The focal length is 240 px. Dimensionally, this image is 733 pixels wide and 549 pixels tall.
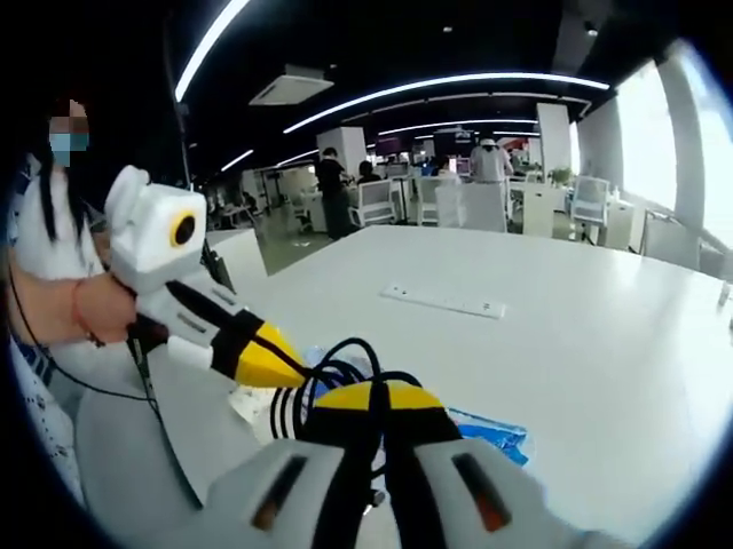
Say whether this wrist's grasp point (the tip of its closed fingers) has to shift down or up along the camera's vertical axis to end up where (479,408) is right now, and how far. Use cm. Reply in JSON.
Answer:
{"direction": "down", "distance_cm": 12.3}

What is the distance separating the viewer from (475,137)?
8.639 feet

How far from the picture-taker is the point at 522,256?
677mm

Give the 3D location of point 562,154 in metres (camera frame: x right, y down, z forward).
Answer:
(3.920, -2.600, 3.405)

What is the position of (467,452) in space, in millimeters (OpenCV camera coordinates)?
(26, 49, 51)

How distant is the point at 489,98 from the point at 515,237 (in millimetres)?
4960

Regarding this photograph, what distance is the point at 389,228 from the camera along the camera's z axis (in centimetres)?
116.1

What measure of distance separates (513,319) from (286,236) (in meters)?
4.869

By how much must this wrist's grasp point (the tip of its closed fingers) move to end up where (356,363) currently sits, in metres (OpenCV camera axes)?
(-0.044, 0.084, 0.247)

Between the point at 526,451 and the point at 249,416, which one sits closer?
the point at 526,451

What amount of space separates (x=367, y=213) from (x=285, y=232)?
2.717 meters

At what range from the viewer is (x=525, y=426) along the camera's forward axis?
0.224 meters

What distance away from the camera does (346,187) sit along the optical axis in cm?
344.6

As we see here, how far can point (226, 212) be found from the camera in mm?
4561

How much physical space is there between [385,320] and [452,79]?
4145 millimetres

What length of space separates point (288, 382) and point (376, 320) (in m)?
0.358

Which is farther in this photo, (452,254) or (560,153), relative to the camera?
(560,153)

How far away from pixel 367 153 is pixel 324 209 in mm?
2778

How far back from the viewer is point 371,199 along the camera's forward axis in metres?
2.877

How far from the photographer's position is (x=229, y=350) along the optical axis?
0.420ft

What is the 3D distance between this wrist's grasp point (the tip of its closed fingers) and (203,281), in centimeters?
17.1

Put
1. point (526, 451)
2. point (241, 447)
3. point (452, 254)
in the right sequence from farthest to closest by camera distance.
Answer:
point (452, 254) → point (241, 447) → point (526, 451)

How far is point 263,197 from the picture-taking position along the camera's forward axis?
5.176 m

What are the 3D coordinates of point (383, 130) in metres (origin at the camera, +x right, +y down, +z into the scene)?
(0.163, -3.717, 5.241)

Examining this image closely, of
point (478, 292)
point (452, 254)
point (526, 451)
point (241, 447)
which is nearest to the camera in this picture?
point (526, 451)

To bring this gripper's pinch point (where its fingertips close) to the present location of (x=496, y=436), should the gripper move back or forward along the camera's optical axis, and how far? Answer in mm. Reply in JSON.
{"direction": "forward", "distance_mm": 91}
